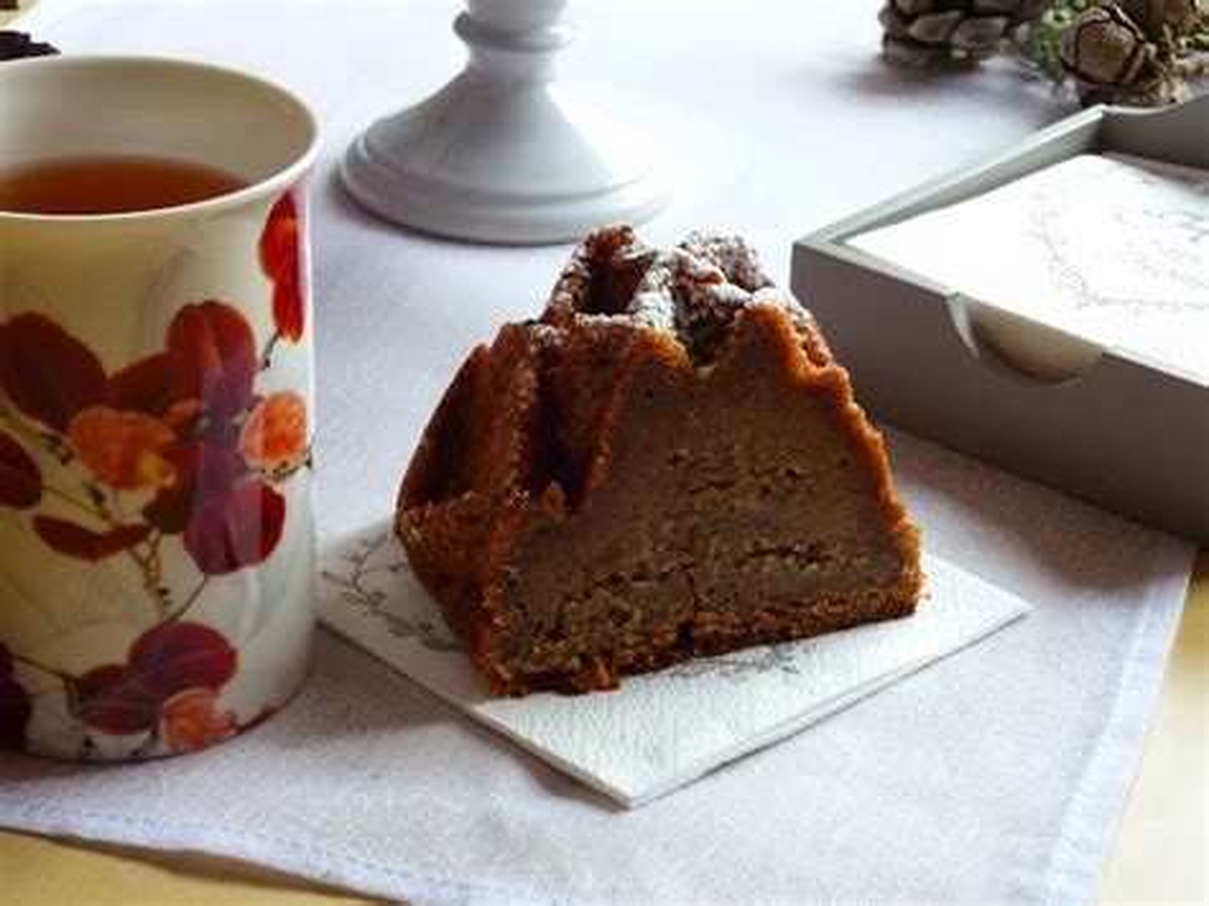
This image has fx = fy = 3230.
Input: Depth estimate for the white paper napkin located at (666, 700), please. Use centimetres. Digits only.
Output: 74.1
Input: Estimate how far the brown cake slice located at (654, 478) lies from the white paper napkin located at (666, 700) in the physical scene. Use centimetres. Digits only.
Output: 5.1
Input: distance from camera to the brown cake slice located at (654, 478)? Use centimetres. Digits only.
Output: 73.8
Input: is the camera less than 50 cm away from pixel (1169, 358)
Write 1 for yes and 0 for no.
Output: 0
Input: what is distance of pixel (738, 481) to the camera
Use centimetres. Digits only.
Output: 74.6
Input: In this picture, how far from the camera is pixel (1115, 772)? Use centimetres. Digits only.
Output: 73.1
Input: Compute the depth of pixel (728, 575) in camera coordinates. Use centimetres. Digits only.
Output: 75.4
